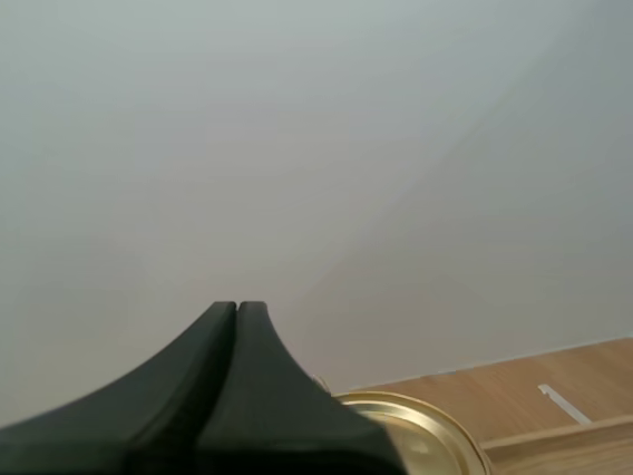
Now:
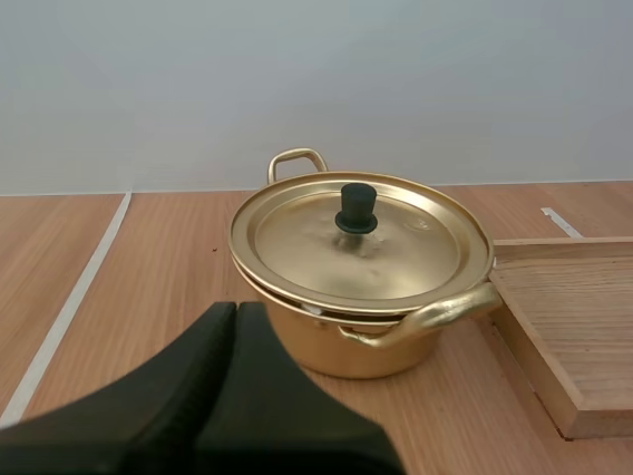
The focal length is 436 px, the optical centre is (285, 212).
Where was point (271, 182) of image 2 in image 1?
hidden
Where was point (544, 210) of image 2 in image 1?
[541, 387]
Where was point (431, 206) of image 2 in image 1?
[428, 422]
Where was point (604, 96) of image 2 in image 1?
[560, 273]
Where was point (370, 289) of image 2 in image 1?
out of view
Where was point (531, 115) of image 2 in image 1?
[503, 299]
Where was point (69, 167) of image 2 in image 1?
hidden
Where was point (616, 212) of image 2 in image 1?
[611, 381]
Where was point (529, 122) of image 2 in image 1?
[504, 304]
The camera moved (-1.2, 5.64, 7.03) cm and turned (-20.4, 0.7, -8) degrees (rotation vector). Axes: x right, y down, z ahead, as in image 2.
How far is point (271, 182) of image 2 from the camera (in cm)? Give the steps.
Match in image 1: hidden, so can't triangulate
Depth by eye ≈ 35.3 cm
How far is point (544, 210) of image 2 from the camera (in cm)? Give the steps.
Match in image 1: (541, 387)
Lens distortion: small
Without the rotation = (541, 387) rotated by (20.4, -0.7, 8) degrees = (499, 253)
Disparity in x = 499 - 544 = -45 px
Pixels from centre = 499 - 285 = 214 px
Depth = (focal length × move right - pixels from centre × move ahead) / disparity = (436 × (-1.2) - 214 × 7.03) / (-45) = (-523.2 - 1504.42) / (-45) = -2027.62 / (-45) = 45.1 cm
